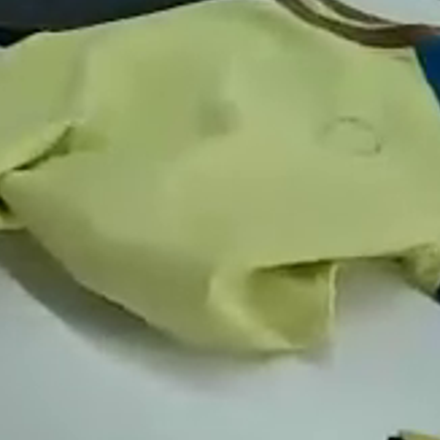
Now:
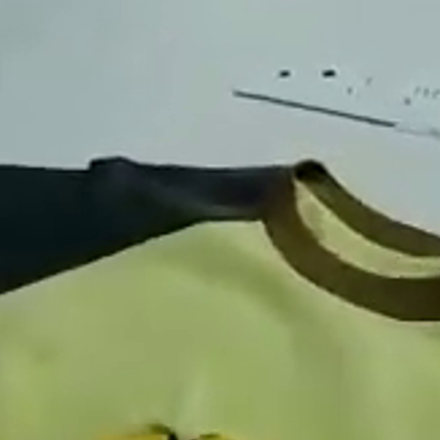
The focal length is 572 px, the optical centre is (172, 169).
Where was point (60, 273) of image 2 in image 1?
[125, 16]
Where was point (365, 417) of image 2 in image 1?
[343, 81]
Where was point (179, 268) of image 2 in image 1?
[215, 15]
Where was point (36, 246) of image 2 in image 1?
[102, 6]
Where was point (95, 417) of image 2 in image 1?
[159, 76]
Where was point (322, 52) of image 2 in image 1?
out of view
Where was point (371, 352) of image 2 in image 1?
[346, 56]
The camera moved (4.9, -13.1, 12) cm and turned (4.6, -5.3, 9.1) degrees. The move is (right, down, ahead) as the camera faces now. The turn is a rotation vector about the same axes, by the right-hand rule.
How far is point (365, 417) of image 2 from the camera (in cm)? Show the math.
Match in image 1: (343, 81)
Lens distortion: too large to triangulate
Estimated depth ≈ 18.3 cm
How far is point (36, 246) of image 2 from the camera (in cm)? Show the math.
Match in image 1: (102, 6)
Lens distortion: too large to triangulate
Estimated depth ≈ 32.5 cm
